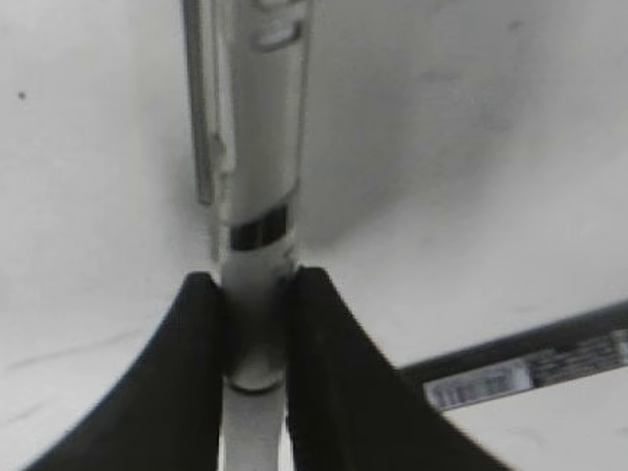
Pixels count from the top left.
- What depth would a depth sensor at the camera report for the surface at 316,202?
- 13.7 centimetres
- How far away does the grey pen @ 250,219 sit from the point where this was shot?
- 10.6 centimetres
- Under 30 centimetres from the camera, the surface at 113,283?
- Yes
- What's the depth to the surface at 190,449?
- 7.2 centimetres
- Find the distance between the surface at 383,274 and the grey pen @ 250,219.
- 5.2 centimetres
